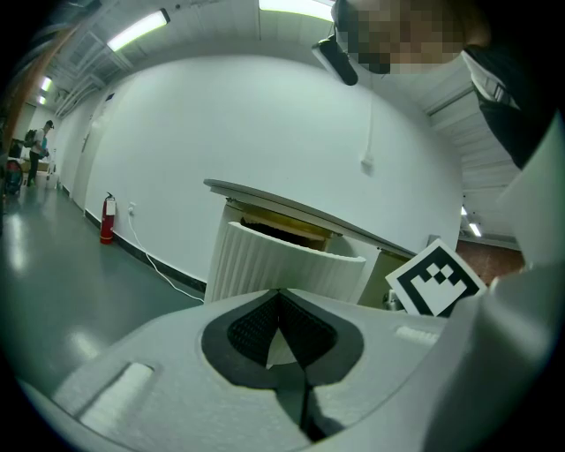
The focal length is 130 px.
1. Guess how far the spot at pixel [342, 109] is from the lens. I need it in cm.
82.5
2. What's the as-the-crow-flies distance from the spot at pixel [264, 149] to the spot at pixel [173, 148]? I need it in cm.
74.3
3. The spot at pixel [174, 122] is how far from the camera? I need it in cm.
77.0
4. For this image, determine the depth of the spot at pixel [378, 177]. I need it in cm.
87.9
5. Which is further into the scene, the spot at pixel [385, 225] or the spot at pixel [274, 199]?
spot at pixel [385, 225]
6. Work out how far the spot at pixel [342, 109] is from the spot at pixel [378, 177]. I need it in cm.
62.5
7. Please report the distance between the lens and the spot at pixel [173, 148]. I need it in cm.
79.3
